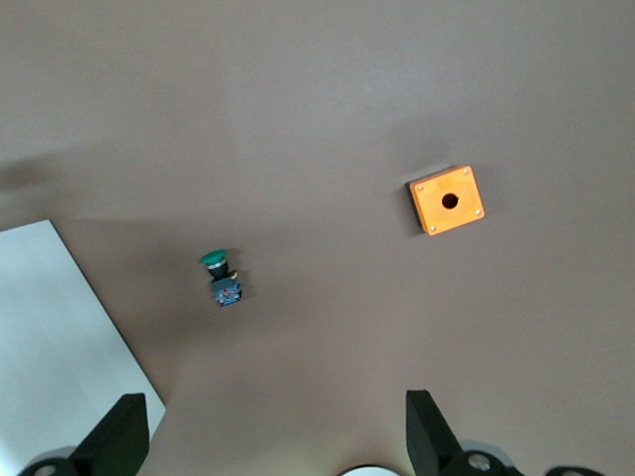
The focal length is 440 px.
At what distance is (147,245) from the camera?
25.79 inches

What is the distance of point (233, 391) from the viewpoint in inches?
27.78

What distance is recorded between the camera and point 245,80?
0.610 metres

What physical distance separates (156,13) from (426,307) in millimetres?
575

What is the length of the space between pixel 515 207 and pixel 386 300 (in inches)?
9.22

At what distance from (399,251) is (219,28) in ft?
1.331

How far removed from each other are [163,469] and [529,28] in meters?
0.885

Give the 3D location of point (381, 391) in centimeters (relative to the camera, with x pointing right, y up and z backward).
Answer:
(10.2, -24.8, -71.1)

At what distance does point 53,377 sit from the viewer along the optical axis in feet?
1.640

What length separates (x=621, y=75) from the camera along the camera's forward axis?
618mm

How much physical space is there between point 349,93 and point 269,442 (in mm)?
567

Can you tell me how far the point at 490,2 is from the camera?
0.596m

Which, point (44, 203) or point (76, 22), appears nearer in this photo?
point (76, 22)

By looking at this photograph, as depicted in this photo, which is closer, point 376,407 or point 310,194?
point 310,194

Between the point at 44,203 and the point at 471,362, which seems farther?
the point at 471,362

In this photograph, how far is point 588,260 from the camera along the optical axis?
67.2 centimetres

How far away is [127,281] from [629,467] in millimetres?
880

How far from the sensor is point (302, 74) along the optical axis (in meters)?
0.611

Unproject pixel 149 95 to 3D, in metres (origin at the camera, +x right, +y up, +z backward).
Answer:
(-0.237, 0.201, -0.612)

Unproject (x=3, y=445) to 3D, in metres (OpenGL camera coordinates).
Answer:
(-0.294, -0.195, -0.400)

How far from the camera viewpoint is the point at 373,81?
24.18 inches
